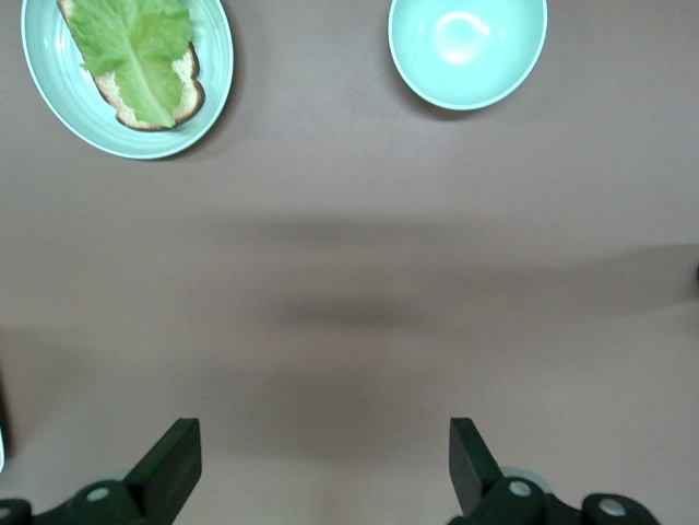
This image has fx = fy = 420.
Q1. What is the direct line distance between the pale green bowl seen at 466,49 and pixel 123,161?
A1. 37.3 cm

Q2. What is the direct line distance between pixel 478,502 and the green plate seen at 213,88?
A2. 43.1 cm

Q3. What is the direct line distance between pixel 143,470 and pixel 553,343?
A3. 48.1 cm

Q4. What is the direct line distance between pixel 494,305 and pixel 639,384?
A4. 21.0 cm

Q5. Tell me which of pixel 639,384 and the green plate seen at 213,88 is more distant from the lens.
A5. pixel 639,384

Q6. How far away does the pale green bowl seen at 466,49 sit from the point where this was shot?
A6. 40.6 cm

